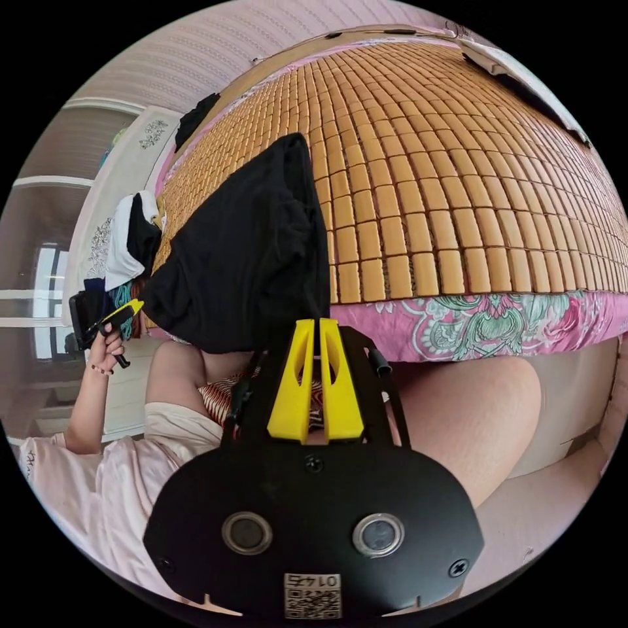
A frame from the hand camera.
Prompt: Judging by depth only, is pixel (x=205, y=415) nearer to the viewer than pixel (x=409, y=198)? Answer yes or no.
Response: no

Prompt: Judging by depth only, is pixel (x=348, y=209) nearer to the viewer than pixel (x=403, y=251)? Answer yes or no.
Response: no

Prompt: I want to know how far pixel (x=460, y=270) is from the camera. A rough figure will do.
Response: I'd estimate 14 cm.

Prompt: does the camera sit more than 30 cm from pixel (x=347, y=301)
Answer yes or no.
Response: no

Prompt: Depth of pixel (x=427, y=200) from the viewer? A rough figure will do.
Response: Pixel (x=427, y=200) sits about 15 cm away.

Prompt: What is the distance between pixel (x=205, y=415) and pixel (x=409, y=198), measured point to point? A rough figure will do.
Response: About 57 cm, straight-line.

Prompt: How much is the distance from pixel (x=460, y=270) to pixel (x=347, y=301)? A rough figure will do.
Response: It's about 12 cm.

